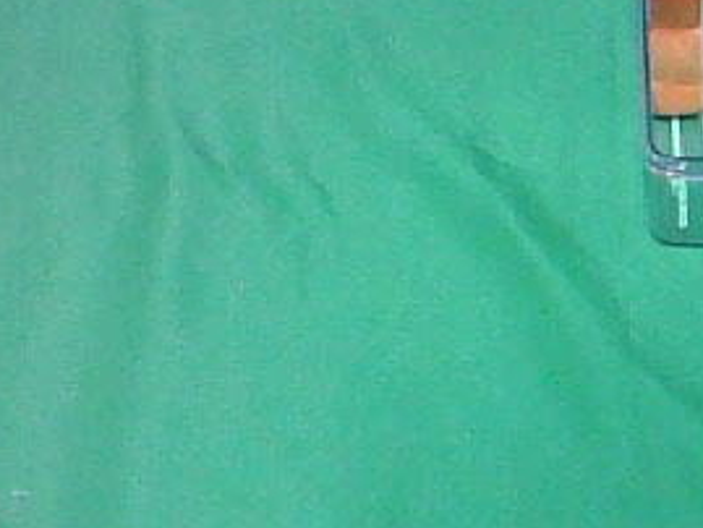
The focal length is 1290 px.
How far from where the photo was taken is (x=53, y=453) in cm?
41.9

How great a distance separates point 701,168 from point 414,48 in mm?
145

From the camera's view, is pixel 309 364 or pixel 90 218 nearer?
pixel 309 364

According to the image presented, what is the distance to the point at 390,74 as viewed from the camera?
51.0 centimetres

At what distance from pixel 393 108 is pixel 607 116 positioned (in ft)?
0.27

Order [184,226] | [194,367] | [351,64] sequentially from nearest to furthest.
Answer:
[194,367], [184,226], [351,64]

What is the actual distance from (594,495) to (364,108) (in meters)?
0.18

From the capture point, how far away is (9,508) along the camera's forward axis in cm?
40.9

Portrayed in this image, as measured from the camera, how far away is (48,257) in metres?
0.47

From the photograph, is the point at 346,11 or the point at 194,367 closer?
the point at 194,367

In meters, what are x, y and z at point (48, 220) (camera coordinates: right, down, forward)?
(-0.107, -0.016, 0.479)

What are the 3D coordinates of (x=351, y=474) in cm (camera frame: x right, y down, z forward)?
(0.0, 6.5, 40.4)

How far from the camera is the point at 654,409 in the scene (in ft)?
1.33

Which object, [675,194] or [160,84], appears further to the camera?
[160,84]

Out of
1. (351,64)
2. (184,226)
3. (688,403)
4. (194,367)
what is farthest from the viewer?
(351,64)

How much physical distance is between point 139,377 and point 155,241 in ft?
0.19

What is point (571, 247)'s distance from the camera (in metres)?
0.45

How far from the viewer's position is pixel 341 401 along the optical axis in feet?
1.38

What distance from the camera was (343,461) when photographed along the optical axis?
1.333ft

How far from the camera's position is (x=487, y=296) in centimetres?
43.9

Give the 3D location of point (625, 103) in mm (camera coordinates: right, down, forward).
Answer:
(106, -62, 490)

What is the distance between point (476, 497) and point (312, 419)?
5.9cm

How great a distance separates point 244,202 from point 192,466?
0.11m
